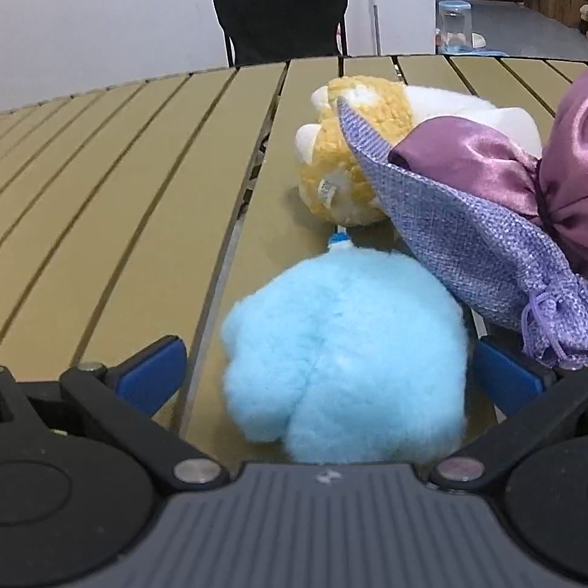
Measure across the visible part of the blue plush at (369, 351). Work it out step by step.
True span ~ 7.8 cm
Edge pixels: (226, 353), (469, 351)
Apparent span = sqrt((469 - 226)**2 + (353 - 351)**2) = 243 px
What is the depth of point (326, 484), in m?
0.057
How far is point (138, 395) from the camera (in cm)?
10.4
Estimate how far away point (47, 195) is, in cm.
30.0
